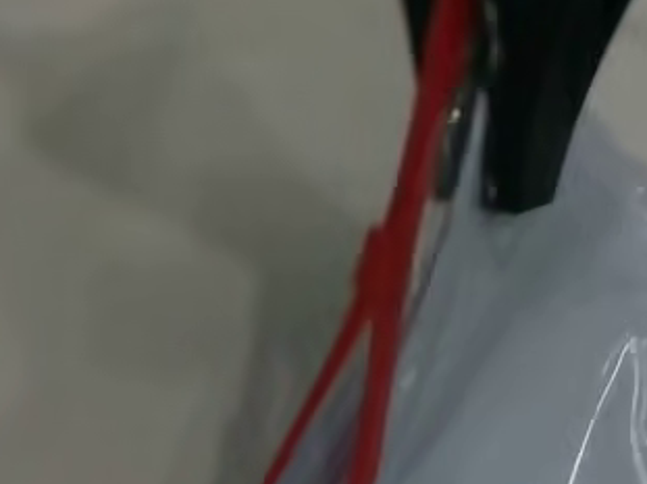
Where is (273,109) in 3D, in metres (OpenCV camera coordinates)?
(-0.014, -0.037, 0.361)

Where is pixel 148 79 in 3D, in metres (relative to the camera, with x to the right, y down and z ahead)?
(-0.049, -0.045, 0.358)

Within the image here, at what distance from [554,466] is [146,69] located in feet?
0.51

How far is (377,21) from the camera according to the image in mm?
380

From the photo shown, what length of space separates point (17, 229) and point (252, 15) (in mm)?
95

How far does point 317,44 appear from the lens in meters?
0.37

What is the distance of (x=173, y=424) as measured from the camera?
317 millimetres

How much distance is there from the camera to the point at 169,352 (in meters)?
0.32

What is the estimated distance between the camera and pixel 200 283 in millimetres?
334

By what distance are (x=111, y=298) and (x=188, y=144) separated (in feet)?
0.17

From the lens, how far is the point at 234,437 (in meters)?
0.32

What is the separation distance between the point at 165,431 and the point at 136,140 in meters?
0.08

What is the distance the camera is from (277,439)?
319 mm

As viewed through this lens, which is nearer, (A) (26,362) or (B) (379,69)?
(A) (26,362)

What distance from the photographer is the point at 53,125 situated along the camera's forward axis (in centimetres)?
34.7

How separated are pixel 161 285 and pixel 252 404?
40 mm

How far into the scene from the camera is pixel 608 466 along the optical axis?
0.32m

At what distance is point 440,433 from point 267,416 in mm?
44

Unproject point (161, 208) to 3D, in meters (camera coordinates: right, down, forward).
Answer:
(-0.043, -0.009, 0.341)
